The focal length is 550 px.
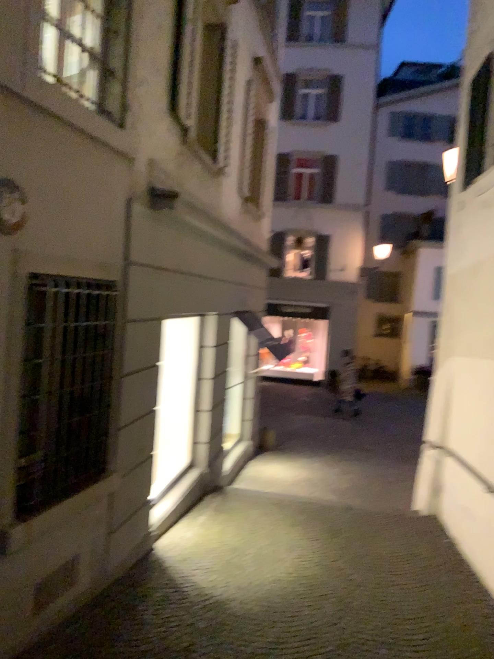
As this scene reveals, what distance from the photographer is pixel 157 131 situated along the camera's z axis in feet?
14.9

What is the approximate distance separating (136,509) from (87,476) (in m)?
1.09

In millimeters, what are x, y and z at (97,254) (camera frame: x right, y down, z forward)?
(-1018, -463, 3764)

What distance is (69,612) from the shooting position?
12.2 feet

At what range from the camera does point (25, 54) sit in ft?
9.34

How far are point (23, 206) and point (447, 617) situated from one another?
4137mm

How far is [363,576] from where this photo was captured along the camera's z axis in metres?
4.75

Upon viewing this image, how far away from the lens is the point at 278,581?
4.55 metres

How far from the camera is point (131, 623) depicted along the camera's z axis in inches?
145

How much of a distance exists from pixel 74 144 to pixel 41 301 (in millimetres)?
1019

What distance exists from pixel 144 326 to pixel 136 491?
1.43 meters

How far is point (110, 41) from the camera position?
12.7 feet

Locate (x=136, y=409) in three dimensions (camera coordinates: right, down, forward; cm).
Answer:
(-93, 74, 466)

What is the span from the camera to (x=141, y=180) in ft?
14.2

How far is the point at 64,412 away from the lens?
371cm

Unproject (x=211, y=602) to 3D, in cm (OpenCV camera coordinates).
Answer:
(-26, 210, 411)
